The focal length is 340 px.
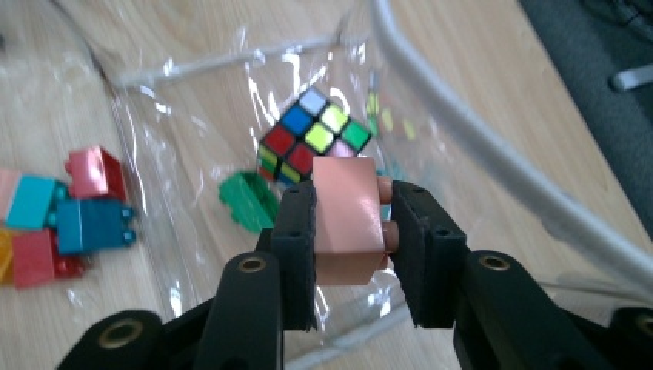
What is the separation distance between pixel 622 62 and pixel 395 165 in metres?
1.636

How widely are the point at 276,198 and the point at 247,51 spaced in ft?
0.426

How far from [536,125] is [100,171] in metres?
0.380

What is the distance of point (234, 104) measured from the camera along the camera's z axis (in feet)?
0.892

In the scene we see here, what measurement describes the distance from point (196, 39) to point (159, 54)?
0.106 feet

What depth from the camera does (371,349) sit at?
0.820 ft

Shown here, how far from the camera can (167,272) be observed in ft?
0.763

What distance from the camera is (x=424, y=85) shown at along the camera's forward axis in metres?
0.313

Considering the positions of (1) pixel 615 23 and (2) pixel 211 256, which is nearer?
(2) pixel 211 256

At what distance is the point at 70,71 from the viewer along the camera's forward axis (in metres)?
0.251

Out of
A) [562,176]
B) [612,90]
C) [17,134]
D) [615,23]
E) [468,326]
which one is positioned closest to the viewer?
[468,326]

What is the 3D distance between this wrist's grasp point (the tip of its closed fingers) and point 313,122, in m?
0.119

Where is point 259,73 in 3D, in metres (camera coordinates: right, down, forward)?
(-0.056, -0.094, 0.283)

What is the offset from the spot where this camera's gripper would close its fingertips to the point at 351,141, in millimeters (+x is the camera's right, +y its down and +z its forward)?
(8, -36, 110)

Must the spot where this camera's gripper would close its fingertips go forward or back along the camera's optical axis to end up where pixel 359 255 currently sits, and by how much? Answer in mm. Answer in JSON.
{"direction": "back", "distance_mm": 21}

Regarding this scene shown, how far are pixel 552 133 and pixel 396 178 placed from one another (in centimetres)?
18.3

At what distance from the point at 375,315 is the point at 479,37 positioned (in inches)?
11.61

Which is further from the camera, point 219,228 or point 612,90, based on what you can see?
point 612,90

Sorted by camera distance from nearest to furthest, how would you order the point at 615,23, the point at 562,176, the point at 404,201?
the point at 404,201 < the point at 562,176 < the point at 615,23

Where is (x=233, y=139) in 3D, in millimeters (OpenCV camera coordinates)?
(-73, -36, 265)

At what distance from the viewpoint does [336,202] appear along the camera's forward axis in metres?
0.098

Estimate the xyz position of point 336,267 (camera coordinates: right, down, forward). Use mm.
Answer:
(3, 24, 98)

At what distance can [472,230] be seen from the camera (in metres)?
0.292

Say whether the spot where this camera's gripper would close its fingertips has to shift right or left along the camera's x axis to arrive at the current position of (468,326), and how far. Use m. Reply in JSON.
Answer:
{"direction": "right", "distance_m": 0.020}

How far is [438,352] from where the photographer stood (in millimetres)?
260

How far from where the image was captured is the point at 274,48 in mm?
289

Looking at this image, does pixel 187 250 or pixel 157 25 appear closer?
pixel 187 250
